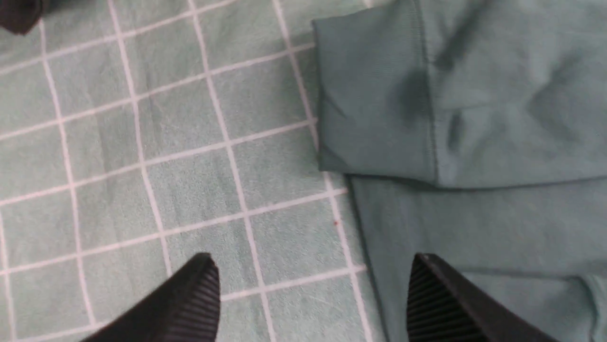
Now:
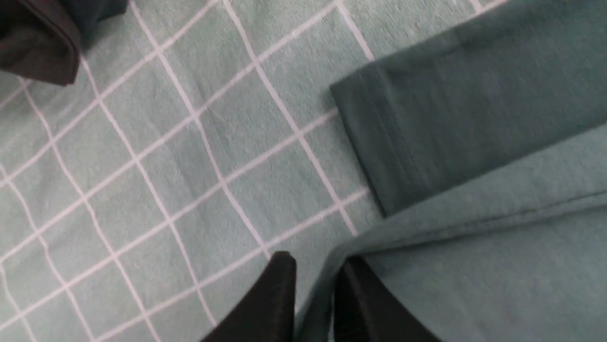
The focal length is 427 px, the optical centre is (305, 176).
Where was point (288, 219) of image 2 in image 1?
[192, 212]
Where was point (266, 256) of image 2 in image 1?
[162, 243]
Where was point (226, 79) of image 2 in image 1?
[176, 78]
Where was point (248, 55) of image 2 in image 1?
[202, 66]
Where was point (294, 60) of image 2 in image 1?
[240, 82]
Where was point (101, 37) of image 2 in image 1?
[69, 5]
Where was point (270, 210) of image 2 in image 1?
[178, 200]
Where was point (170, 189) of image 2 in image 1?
[85, 157]
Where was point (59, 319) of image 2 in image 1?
out of view
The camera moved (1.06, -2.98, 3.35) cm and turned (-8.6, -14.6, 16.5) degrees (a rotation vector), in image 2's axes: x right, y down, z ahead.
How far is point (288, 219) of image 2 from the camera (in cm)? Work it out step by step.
Match in image 1: (192, 212)
Lens distortion: small
Corrected for the turn = (192, 212) rotated by (8.6, 14.6, -16.5) degrees = (308, 162)
Parallax in y = 162 − 219 = -57 px
Pixels from centre = 162 − 176 = -14 px
Depth = (focal length × move down − pixels from centre × move ahead) / parallax = (427 × (-2.98) − (-14) × 3.35) / (-57) = (-1272.46 − (-46.9)) / (-57) = -1225.56 / (-57) = 21.5 cm
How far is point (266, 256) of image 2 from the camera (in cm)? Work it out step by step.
Match in image 1: (162, 243)
Lens distortion: small
Corrected for the turn = (162, 243) rotated by (8.6, 14.6, -16.5) degrees = (290, 198)
Parallax in y = 198 − 256 = -58 px
Pixels from centre = 198 − 176 = 22 px
Depth = (focal length × move down − pixels from centre × move ahead) / parallax = (427 × (-2.98) − 22 × 3.35) / (-58) = (-1272.46 − 73.7) / (-58) = -1346.16 / (-58) = 23.2 cm
